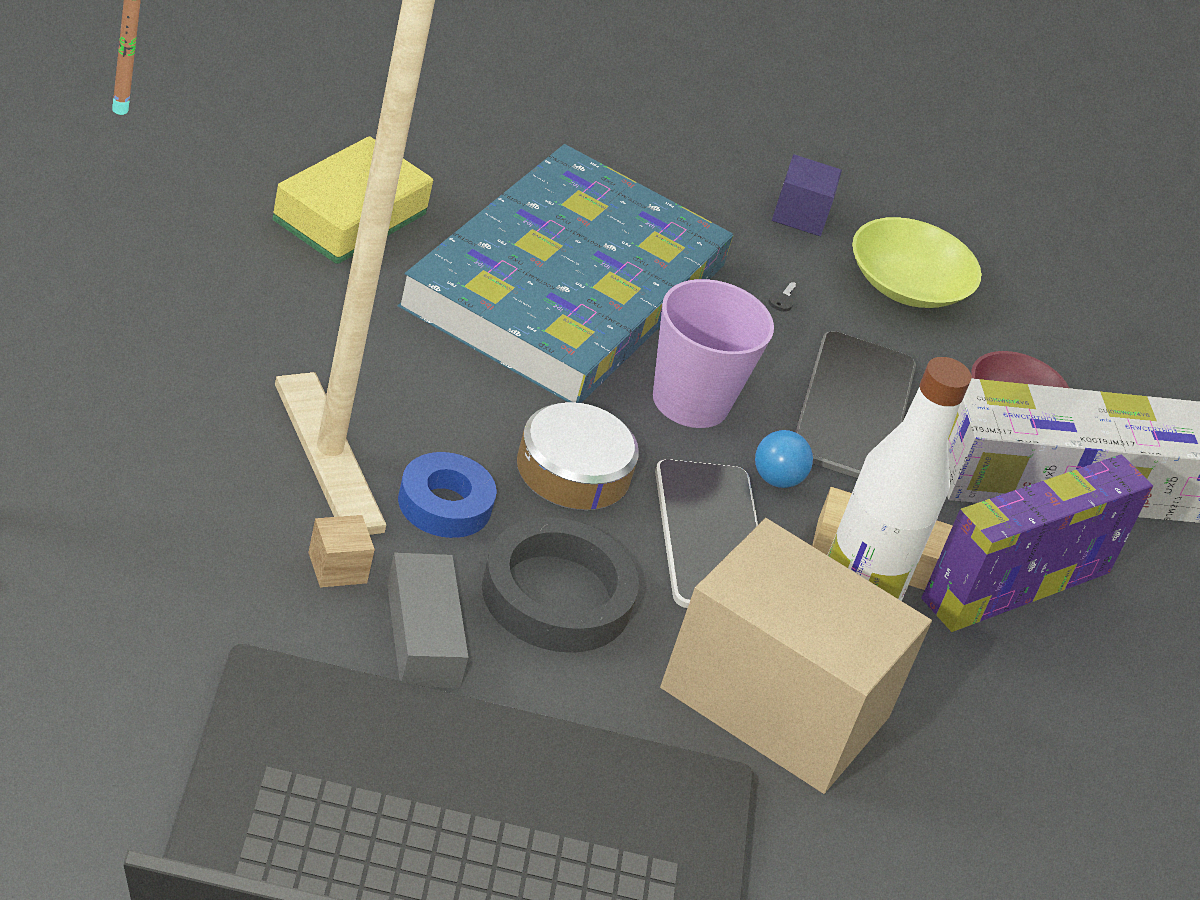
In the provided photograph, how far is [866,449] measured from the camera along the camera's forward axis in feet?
6.230

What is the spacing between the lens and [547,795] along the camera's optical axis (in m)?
1.573

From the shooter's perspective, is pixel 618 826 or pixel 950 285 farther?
pixel 950 285

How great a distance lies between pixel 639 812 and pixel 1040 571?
39.2 cm

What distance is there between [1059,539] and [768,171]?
0.522 meters

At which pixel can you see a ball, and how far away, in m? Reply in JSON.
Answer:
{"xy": [784, 459], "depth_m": 1.828}

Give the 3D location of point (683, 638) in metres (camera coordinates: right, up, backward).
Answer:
(0.055, -0.125, -1.643)

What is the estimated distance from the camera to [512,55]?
2206 mm

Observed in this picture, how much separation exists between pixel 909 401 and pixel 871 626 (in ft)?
1.257

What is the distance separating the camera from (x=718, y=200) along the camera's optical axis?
2.112m

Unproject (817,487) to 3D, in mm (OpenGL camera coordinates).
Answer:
(163, -28, -1867)

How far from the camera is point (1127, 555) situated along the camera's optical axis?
74.29 inches

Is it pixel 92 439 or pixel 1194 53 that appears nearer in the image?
pixel 92 439

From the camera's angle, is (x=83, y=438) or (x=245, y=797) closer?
(x=245, y=797)

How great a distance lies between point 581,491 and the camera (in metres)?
1.773

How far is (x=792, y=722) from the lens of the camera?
1.625 m

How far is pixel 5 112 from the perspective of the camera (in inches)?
78.24

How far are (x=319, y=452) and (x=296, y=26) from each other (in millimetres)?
554
